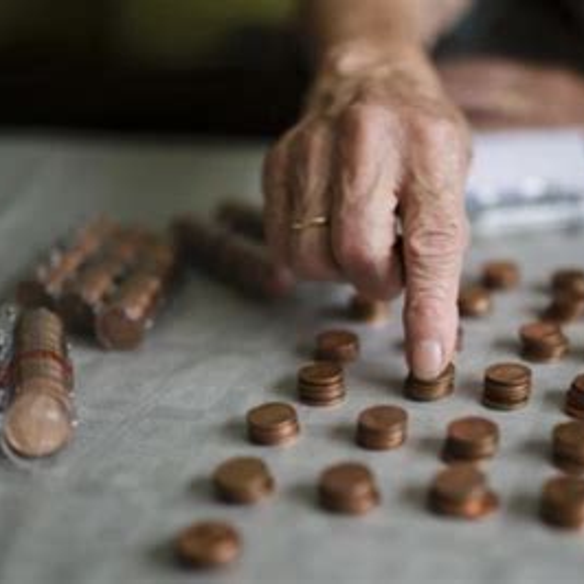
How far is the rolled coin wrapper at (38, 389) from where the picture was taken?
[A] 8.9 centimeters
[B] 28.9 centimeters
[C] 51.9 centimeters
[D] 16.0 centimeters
C
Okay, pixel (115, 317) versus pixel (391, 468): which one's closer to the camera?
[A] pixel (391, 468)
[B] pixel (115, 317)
A
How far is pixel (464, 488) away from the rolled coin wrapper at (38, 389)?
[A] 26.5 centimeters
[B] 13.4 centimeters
B
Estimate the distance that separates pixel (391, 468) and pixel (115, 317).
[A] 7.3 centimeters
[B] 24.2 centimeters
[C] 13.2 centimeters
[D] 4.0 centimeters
C
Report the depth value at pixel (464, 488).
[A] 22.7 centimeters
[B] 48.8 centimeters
B
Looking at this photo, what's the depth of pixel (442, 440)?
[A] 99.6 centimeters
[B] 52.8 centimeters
B
